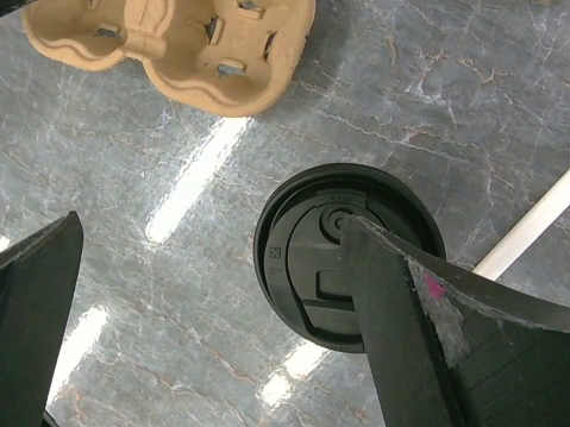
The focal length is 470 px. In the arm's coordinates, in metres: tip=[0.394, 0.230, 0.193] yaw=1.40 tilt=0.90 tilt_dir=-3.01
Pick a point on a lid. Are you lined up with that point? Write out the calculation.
Lid: at (296, 242)
Going straight down, the gripper lands at: (269, 203)
Error right in the picture ≈ 0.015 m
Error up in the picture ≈ -0.017 m
Picture right, in the arm's axes = (cos(yaw), sin(yaw)) = (cos(1.40), sin(1.40)) = (0.170, 0.985)
Picture up, in the arm's axes = (-sin(yaw), cos(yaw)) = (-0.985, 0.170)
Move = error right * picture right + error up * picture up = 0.015 * (0.170, 0.985) + (-0.017) * (-0.985, 0.170) = (0.019, 0.012) m
Goal = tip + move = (0.394, 0.230) + (0.019, 0.012) = (0.413, 0.242) m
Length of the move = sqrt(0.019^2 + 0.012^2) = 0.022 m
Lined up (within 0.02 m)? 0.022 >= 0.02, so no
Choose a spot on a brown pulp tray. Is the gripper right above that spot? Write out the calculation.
Brown pulp tray: at (214, 16)
Going straight down, the gripper lands at: (269, 203)
Error right in the picture ≈ -0.062 m
Error up in the picture ≈ 0.122 m
Picture right, in the arm's axes = (cos(yaw), sin(yaw)) = (cos(1.40), sin(1.40)) = (0.170, 0.985)
Picture up, in the arm's axes = (-sin(yaw), cos(yaw)) = (-0.985, 0.170)
Move = error right * picture right + error up * picture up = -0.062 * (0.170, 0.985) + 0.122 * (-0.985, 0.170) = (-0.131, -0.040) m
Goal = tip + move = (0.394, 0.230) + (-0.131, -0.040) = (0.263, 0.190) m
Length of the move = sqrt((-0.131)^2 + (-0.040)^2) = 0.137 m
Lined up (within 0.02 m)? 0.137 >= 0.02, so no
